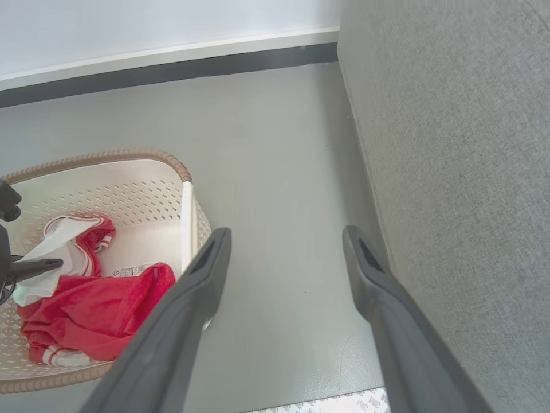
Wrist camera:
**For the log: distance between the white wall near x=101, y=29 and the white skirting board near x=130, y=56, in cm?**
5.8 centimeters.

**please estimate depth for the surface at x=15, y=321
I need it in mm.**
352 millimeters.

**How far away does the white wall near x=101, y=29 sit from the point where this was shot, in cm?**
52.2 centimeters.

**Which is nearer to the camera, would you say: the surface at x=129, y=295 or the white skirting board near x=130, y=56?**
The surface at x=129, y=295.

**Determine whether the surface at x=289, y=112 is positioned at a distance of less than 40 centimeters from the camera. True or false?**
False.

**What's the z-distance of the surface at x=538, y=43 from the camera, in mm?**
139 millimeters.

